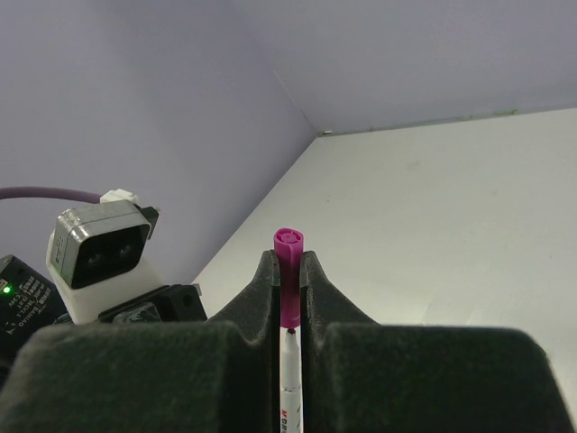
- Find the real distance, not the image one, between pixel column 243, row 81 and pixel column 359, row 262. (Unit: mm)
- Straight line: 564 mm.
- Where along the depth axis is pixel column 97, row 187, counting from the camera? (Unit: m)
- About 0.707 m from the camera.
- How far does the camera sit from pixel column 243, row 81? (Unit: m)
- Depth: 0.863 m.
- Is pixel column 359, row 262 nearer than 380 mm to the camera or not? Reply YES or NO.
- NO
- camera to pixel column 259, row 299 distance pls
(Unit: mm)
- Roughly 94 mm from the viewpoint.
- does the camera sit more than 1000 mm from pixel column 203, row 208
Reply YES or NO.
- NO
